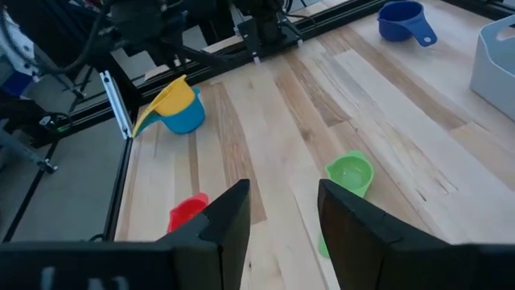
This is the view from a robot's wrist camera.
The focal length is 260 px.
### From the camera's perspective, does the hand sit right or left of the light blue cup at x=187, y=121?
Right

### In camera terms, the target is the yellow cup at x=168, y=102: what left/right, up/down and forward/back move should the light blue cup at x=187, y=121 make to get there?
2.7 cm left; 3.1 cm up; 2.2 cm back

